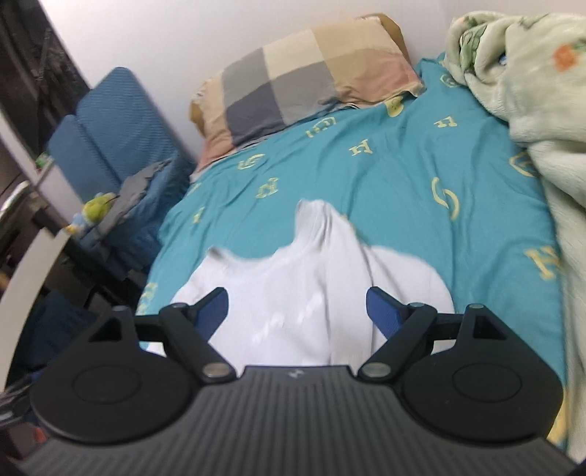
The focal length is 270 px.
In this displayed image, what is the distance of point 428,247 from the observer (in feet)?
0.99

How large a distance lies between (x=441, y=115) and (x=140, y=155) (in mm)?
1227

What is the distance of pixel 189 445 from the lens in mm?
32

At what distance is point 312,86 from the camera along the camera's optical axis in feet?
2.29

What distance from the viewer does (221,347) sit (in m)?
0.30

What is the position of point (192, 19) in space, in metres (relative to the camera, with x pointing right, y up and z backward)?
(-0.423, 0.834, -0.789)

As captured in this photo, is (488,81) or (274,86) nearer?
(488,81)

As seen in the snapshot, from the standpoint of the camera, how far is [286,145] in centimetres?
63.1

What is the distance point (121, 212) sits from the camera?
2.813ft

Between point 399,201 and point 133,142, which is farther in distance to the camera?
point 133,142

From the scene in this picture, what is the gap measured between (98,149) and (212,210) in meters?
0.97

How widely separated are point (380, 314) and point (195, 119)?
3.466 ft

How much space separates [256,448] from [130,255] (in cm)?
113.9

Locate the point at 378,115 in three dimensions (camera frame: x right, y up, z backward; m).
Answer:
(0.185, 0.257, -0.567)

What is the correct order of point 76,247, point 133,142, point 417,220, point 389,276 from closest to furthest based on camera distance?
point 389,276, point 417,220, point 76,247, point 133,142

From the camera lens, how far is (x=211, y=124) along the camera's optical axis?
2.710ft

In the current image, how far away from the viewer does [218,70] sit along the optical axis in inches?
37.43

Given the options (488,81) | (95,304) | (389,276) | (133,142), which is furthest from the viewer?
(95,304)

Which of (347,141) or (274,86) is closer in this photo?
(347,141)

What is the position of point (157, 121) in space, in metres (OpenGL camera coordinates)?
(-0.639, 0.486, -1.051)

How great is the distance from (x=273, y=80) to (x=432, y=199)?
61.9cm

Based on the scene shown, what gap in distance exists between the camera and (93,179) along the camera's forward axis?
3.560 ft

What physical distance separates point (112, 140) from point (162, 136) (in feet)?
0.89
